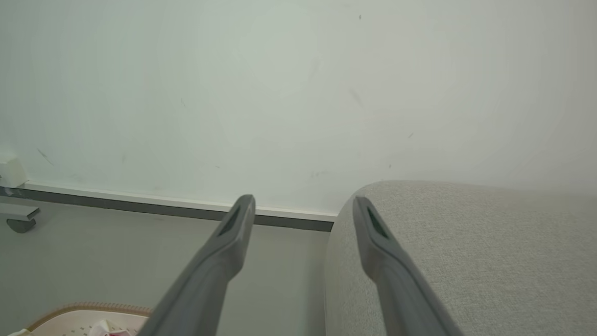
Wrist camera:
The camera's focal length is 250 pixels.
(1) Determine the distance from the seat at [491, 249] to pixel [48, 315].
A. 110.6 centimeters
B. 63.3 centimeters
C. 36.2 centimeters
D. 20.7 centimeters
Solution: B. 63.3 centimeters
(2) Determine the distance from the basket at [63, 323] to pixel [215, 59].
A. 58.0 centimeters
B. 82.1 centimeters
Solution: A. 58.0 centimeters
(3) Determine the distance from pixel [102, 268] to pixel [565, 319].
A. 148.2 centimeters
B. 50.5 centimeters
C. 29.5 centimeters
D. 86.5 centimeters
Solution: D. 86.5 centimeters
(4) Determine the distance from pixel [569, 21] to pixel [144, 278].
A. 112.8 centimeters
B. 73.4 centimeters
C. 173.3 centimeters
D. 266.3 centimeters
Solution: A. 112.8 centimeters
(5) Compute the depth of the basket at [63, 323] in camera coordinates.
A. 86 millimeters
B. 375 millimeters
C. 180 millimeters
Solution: B. 375 millimeters
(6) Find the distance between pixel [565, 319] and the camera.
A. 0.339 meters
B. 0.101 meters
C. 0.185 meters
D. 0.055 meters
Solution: C. 0.185 meters
